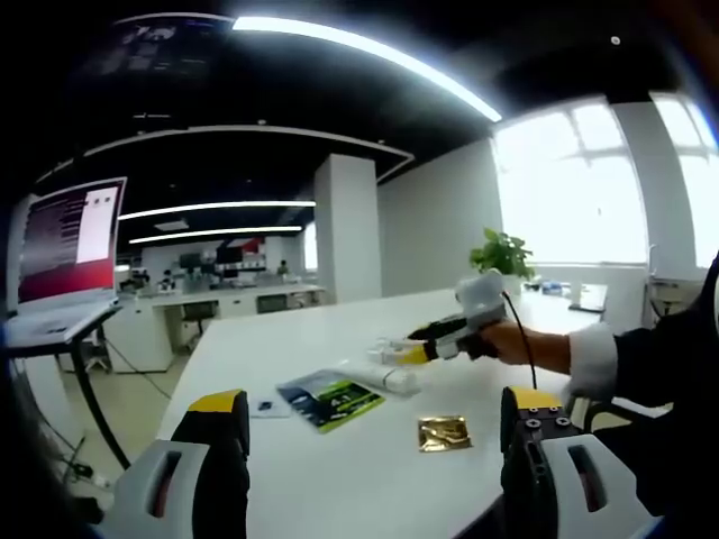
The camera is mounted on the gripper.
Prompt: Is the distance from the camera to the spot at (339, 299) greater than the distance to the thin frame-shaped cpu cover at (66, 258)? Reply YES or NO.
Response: I can't find the thin frame-shaped cpu cover in this picture.

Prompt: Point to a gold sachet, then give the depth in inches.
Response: (445, 432), 9.3in

